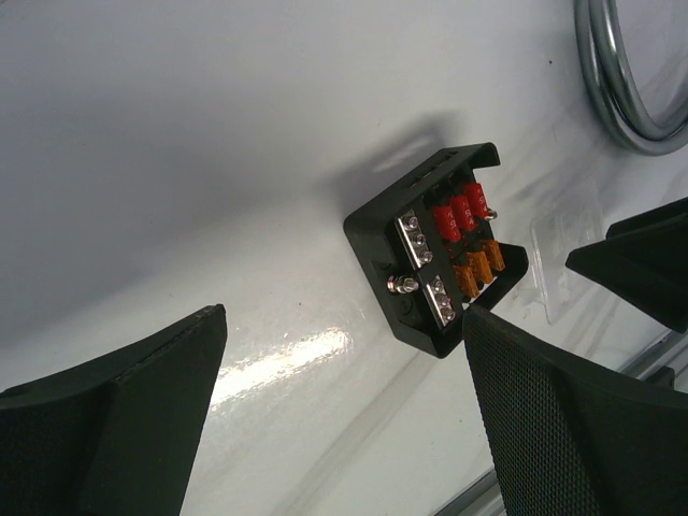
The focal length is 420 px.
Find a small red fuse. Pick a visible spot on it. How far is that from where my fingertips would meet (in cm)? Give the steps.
Where the fingertips would meet: pixel (327, 310), depth ≈ 15.0 cm
Small red fuse: pixel (445, 220), depth ≈ 21.1 cm
Ahead = object depth − fingertip depth = 21.1 − 15.0 = 6.1 cm
Right of the fingertips ≈ 5.7 cm
Down from the fingertips ≈ -3.7 cm
Straight-line distance = √(ahead² + right² + down²) = √(6.1² + 5.7² + (-3.7)²) = 9.1 cm
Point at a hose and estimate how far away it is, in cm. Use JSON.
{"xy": [610, 85], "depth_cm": 31.3}
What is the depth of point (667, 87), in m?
0.399
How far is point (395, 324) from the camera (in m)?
0.233
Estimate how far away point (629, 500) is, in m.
0.061
